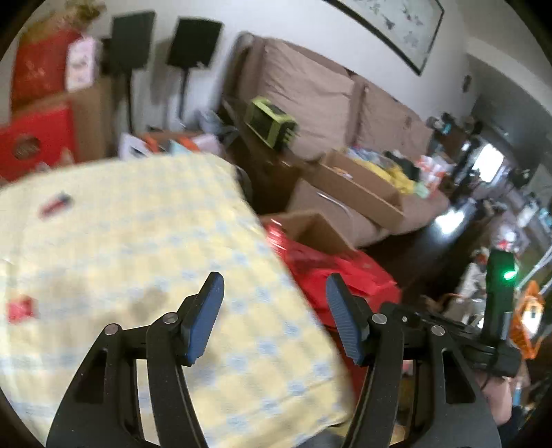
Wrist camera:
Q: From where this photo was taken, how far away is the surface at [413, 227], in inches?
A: 40.0 in
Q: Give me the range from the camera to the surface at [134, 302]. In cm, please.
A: 15.2 cm
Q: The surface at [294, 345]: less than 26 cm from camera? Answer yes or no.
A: Yes
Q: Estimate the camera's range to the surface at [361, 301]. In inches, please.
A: 3.6 in
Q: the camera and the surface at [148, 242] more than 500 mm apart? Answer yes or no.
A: No
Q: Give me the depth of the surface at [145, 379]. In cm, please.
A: 10.8 cm
